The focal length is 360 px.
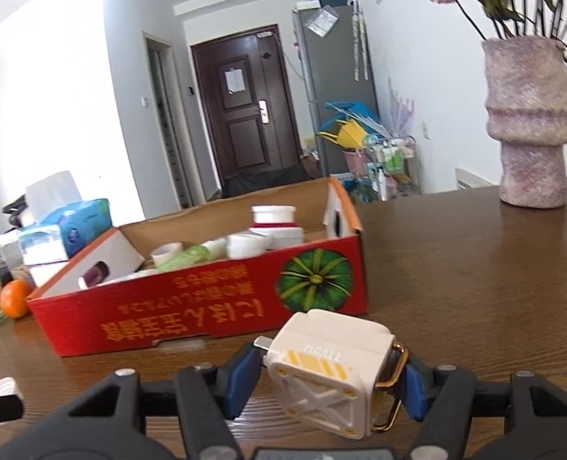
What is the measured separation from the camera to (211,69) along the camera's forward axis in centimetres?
438.8

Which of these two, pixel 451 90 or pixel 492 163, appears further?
pixel 451 90

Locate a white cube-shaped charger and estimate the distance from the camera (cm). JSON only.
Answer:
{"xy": [331, 378], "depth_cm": 10.5}

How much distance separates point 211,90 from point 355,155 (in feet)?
9.085

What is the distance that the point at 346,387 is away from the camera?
0.341ft

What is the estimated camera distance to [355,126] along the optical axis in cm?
249.2

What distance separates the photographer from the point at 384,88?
244.0 centimetres

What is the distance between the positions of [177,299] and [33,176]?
3278 mm

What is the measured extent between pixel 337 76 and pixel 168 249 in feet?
8.826

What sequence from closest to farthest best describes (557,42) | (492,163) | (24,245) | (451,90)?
(557,42) < (24,245) < (492,163) < (451,90)

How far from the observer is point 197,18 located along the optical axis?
13.474ft

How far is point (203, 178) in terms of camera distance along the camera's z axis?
4387mm

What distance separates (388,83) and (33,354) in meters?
2.460

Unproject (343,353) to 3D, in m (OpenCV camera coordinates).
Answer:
(0.020, 0.041, 0.113)

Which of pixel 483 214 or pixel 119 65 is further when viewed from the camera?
pixel 119 65

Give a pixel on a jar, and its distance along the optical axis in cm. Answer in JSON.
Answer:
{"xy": [273, 217], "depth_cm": 34.7}

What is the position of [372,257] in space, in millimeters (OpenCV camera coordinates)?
(95, 29, 375)

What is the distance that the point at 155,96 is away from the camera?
337.8 cm

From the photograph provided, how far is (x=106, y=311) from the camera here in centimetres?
28.6
